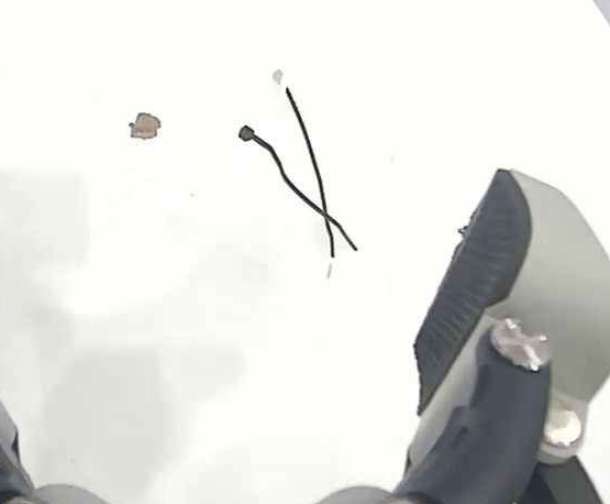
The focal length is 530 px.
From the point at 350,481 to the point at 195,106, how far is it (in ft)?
0.57

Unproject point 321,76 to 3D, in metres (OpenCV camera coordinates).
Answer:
(0.007, -0.084, 0.264)

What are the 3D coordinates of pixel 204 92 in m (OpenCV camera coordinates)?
(-0.045, -0.067, 0.228)

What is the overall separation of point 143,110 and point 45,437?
124 mm

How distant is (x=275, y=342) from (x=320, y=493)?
6.4 centimetres

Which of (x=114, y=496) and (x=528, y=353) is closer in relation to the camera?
(x=528, y=353)

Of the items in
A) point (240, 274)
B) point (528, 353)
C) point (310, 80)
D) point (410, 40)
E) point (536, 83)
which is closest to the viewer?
point (528, 353)

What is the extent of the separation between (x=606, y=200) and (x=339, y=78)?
22.6 cm

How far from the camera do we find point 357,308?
0.27m

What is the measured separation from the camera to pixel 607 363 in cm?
8.6

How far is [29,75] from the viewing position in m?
0.19

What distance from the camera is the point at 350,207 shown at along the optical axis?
0.27 meters

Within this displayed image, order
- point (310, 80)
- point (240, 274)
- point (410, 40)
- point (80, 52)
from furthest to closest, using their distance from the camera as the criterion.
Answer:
point (410, 40) → point (310, 80) → point (240, 274) → point (80, 52)

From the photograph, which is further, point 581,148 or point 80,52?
point 581,148

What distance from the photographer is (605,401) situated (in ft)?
1.20

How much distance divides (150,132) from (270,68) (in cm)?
7.0

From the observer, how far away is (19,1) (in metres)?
0.18

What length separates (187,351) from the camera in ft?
0.72

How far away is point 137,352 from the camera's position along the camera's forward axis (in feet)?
0.68

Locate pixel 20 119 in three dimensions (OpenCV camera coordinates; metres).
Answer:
(-0.107, -0.046, 0.185)

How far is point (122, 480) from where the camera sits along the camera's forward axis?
0.663 ft

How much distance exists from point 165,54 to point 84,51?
0.04m

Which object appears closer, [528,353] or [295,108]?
[528,353]
